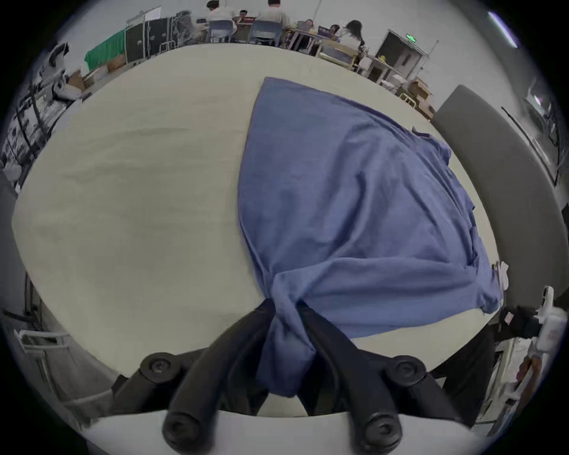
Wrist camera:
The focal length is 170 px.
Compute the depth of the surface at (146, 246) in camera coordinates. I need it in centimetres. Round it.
11 centimetres
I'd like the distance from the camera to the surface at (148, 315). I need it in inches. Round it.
4 inches
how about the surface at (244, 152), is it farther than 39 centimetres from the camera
no
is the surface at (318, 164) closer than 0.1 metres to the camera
no
